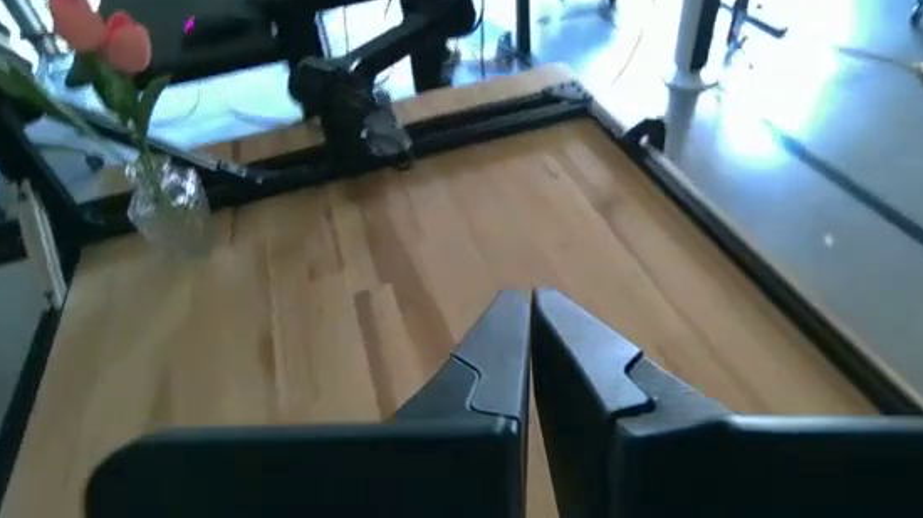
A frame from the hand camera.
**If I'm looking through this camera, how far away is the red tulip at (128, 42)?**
It's roughly 0.427 meters from the lens.

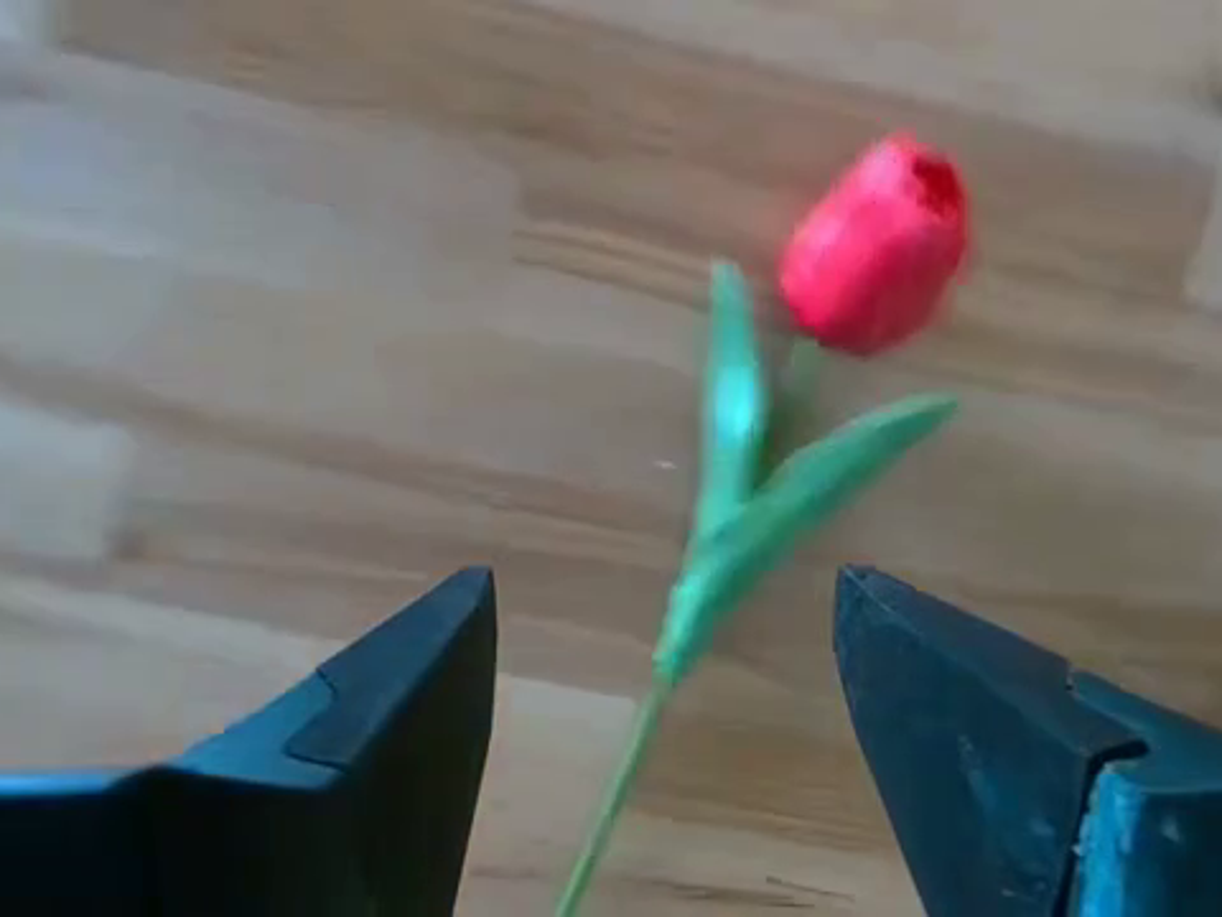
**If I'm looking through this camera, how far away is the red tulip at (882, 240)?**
It's roughly 0.172 meters from the lens.

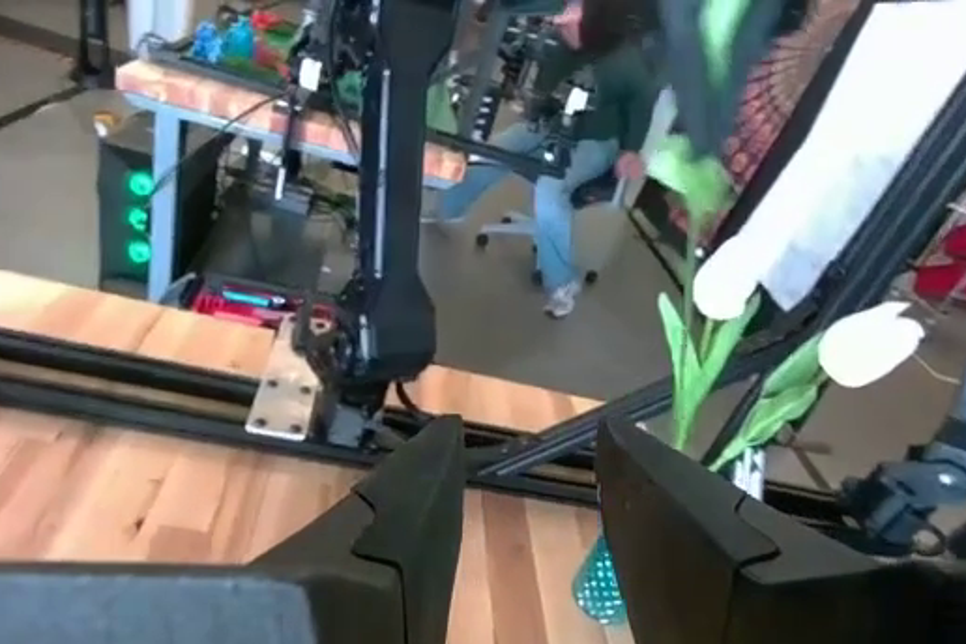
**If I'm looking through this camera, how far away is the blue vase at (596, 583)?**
It's roughly 0.491 meters from the lens.

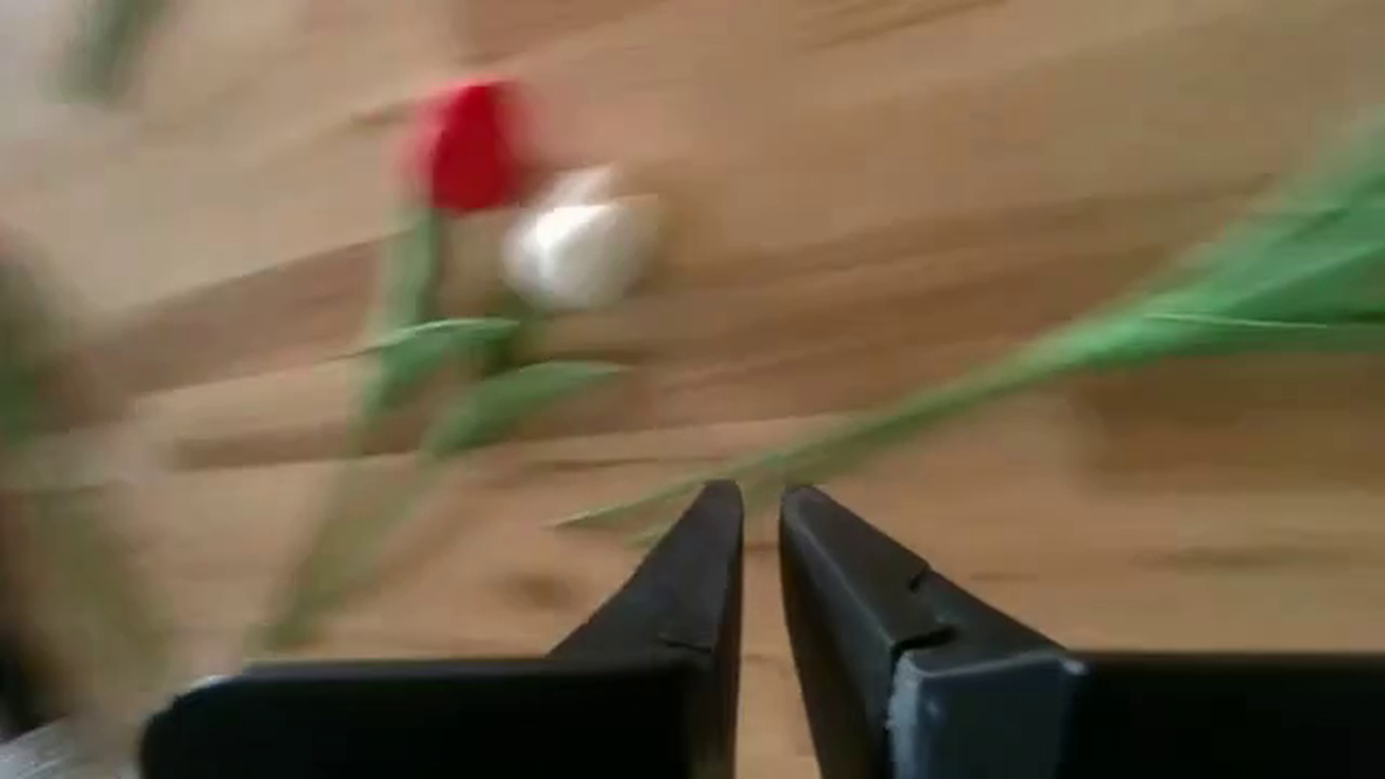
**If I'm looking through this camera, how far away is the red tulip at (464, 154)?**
It's roughly 0.220 meters from the lens.

